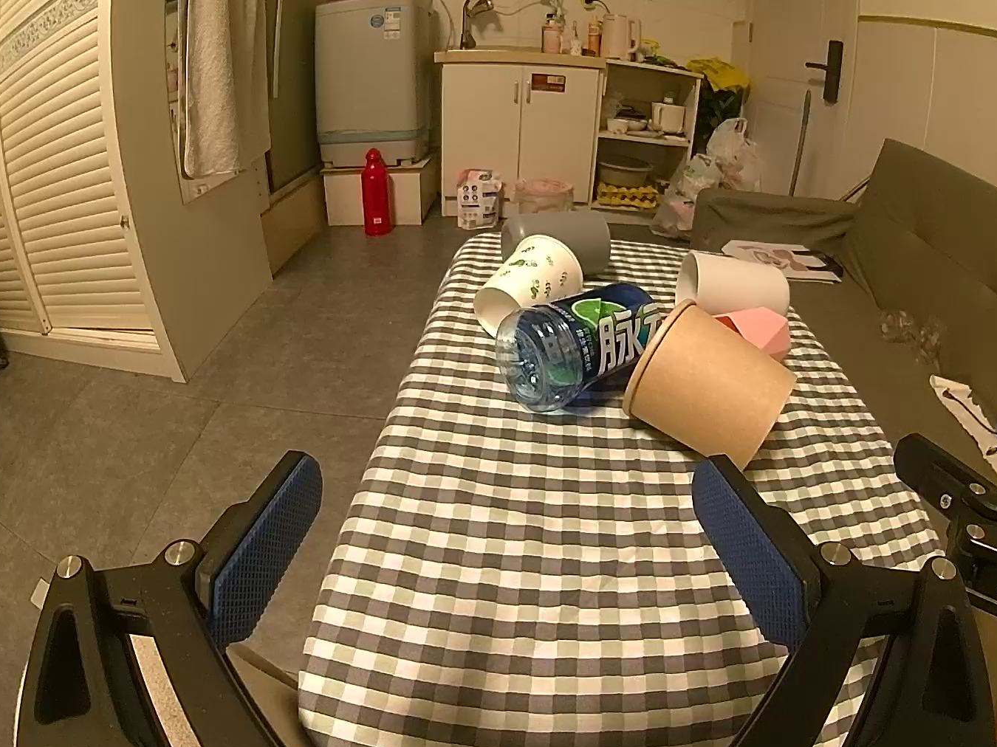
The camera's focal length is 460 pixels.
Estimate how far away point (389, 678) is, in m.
0.15
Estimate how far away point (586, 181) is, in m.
2.02
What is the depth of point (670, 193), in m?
2.05
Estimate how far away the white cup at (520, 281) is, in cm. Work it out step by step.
Physical size ≈ 9.8 cm
Endpoints: (473, 305), (574, 255)
Apparent size = √((574 − 473)² + (305 − 255)²) = 113 px
Depth = focal length × physical size ÷ apparent size = 460 × 9.8 ÷ 113 = 39.9 cm
